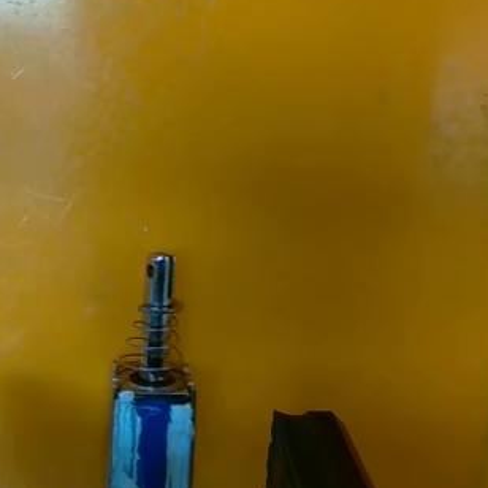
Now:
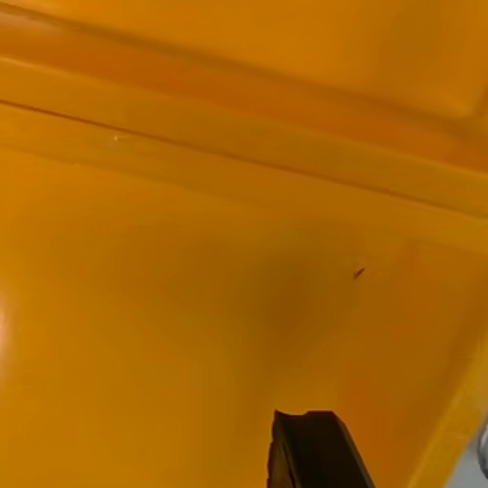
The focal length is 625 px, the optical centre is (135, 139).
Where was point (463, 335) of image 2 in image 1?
out of view
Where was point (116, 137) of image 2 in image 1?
out of view
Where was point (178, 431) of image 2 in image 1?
out of view
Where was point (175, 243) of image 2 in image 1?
out of view
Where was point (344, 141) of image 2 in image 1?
out of view
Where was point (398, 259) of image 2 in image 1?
out of view
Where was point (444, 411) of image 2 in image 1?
out of view
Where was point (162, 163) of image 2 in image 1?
out of view
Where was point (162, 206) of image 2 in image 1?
out of view
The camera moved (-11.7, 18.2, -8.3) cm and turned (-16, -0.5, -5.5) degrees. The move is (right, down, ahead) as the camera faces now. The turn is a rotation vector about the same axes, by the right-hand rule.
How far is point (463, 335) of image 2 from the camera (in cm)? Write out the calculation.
Match in image 1: out of view, so can't triangulate
Depth by eye ≈ 25.0 cm
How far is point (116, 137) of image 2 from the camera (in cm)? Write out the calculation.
Match in image 1: out of view, so can't triangulate
Depth by eye ≈ 20.5 cm
